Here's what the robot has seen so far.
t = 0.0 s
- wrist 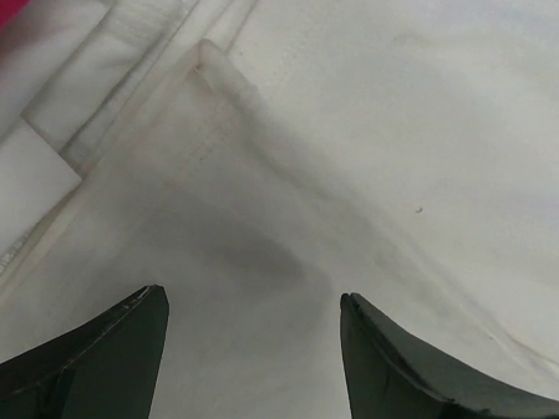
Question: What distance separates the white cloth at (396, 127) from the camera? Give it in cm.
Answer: 17.1 cm

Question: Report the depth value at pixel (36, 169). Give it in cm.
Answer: 12.7 cm

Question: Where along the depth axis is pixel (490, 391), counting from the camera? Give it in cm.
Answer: 7.4 cm

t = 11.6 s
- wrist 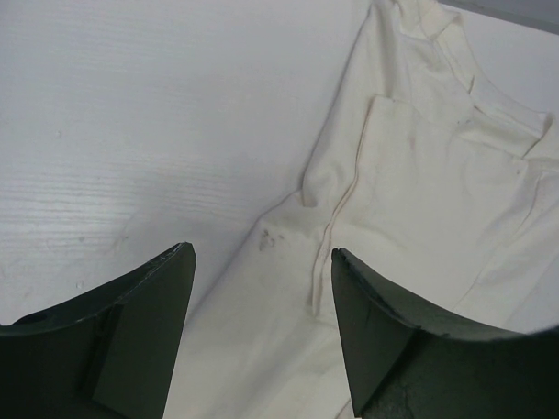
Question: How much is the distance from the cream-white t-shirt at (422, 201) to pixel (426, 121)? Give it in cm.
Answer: 6.9 cm

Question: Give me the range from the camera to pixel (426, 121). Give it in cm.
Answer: 31.4 cm

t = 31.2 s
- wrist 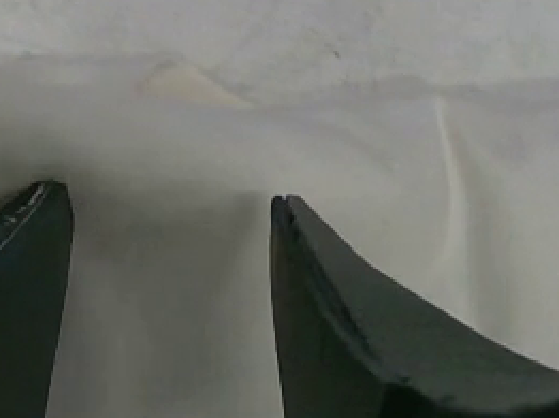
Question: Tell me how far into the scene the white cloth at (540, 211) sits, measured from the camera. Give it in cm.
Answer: 22.5 cm

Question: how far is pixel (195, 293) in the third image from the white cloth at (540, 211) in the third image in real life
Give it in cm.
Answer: 9.4 cm

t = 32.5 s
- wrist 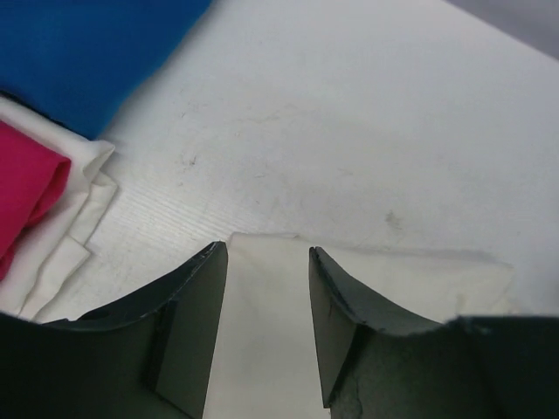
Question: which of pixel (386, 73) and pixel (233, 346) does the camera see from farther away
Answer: pixel (386, 73)

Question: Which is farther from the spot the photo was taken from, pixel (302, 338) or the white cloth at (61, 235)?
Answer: pixel (302, 338)

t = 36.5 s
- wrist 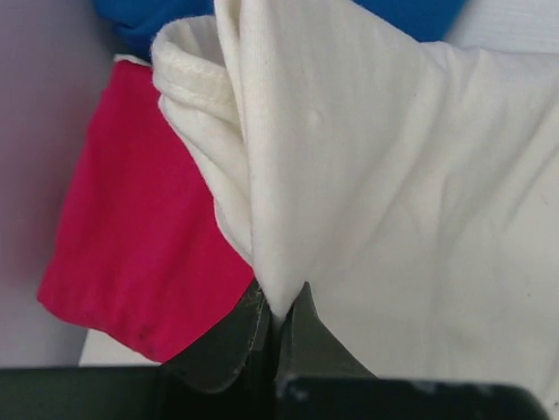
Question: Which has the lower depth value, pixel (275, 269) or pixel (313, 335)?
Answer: pixel (313, 335)

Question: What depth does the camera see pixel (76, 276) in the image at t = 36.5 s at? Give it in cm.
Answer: 34.9 cm

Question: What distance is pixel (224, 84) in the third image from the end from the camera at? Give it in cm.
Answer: 20.1 cm

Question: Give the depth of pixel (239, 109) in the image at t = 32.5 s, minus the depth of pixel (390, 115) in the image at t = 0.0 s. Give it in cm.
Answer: 14.7 cm

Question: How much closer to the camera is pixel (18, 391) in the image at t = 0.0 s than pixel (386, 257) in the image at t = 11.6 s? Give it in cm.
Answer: 23.4 cm

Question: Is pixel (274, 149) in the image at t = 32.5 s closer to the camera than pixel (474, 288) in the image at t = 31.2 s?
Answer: no

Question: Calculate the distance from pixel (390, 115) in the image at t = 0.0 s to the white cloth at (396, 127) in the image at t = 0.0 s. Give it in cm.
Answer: 0.5 cm

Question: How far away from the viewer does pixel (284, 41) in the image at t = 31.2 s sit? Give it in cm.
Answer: 20.7 cm

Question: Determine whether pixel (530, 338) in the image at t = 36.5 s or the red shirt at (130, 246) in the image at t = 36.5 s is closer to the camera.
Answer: pixel (530, 338) in the image at t = 36.5 s

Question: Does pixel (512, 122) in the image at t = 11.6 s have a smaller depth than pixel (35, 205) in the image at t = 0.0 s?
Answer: no

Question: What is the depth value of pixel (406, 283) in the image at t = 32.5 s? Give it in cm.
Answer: 32.3 cm

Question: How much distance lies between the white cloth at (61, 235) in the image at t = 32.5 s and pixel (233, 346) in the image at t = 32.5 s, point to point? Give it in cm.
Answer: 16.0 cm

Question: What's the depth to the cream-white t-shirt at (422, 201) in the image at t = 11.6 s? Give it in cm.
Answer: 31.2 cm

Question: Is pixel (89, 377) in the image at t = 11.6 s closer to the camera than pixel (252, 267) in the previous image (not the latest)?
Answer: yes

